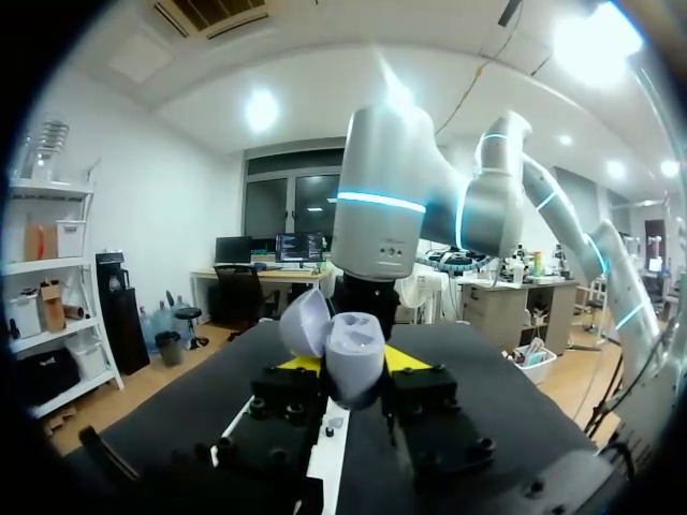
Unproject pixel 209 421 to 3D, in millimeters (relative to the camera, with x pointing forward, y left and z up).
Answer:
(216, 208, -230)

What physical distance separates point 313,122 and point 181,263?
91.04 inches

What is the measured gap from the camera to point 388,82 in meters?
1.600

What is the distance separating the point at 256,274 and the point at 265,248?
156.2 centimetres

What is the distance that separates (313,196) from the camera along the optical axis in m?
3.062

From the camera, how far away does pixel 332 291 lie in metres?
2.811

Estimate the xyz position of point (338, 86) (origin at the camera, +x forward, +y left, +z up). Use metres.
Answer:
(1.676, 0.140, 1.683)

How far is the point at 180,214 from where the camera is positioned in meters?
2.048

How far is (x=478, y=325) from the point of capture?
138.8cm

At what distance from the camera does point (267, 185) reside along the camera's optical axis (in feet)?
10.262

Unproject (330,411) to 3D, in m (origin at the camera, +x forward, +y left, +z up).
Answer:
(0.280, 0.034, -0.220)

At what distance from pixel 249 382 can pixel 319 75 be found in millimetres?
2206

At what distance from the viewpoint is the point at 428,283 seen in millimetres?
1161

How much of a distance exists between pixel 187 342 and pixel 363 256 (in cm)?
246.0

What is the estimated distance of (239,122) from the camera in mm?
2054

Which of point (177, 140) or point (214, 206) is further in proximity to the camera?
point (214, 206)

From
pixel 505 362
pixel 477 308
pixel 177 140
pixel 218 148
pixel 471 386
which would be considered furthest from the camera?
pixel 218 148

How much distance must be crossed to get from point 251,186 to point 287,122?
1288 millimetres

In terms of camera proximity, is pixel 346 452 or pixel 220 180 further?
pixel 220 180

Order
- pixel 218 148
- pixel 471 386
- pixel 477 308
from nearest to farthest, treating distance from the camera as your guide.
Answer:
pixel 471 386, pixel 477 308, pixel 218 148

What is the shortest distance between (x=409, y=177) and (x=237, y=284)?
75.67 inches

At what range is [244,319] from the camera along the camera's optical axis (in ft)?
6.046
